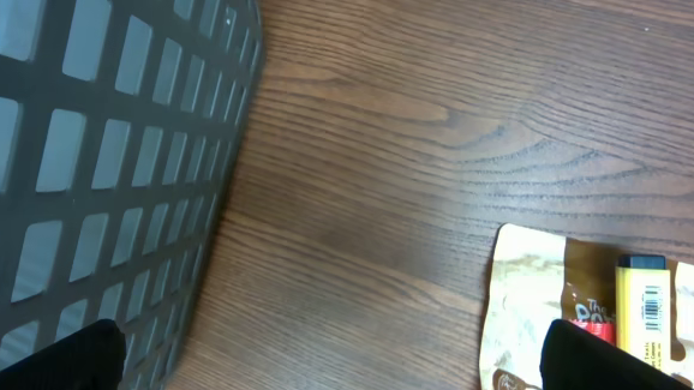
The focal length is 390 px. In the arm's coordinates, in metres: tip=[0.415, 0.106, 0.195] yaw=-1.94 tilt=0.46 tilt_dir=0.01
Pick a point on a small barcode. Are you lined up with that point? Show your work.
Small barcode: at (652, 295)
Going straight down, the gripper lands at: (374, 242)
Gap right in the image ~ 0.162 m
Gap up in the image ~ -0.021 m
Image right, in the arm's axes = (cos(yaw), sin(yaw)) = (cos(-1.94), sin(-1.94)) = (-0.361, -0.933)
Image up, in the arm's axes = (-sin(yaw), cos(yaw)) = (0.933, -0.361)
Move = gap right * image right + gap up * image up = 0.162 * (-0.361, -0.933) + (-0.021) * (0.933, -0.361) = (-0.078, -0.144) m
New position = tip + move = (0.415, 0.106) + (-0.078, -0.144) = (0.337, -0.038) m
Length of the move = sqrt((-0.078)**2 + (-0.144)**2) = 0.164 m
Lined up (within 0.02 m)? 0.164 >= 0.02, so no
